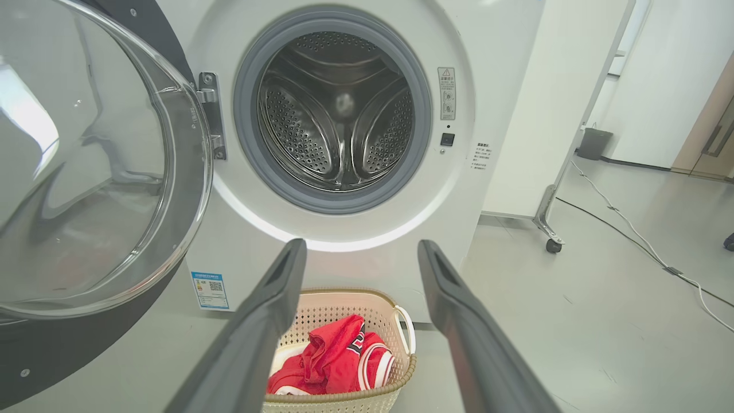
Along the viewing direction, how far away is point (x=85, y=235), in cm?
24.1 centimeters
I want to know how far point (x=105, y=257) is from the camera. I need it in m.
0.267 meters
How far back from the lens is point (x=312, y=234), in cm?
55.9 centimeters
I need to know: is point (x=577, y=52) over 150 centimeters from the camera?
nope
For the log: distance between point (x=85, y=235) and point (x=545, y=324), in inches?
37.3 inches
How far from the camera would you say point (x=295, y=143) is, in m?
0.839 meters
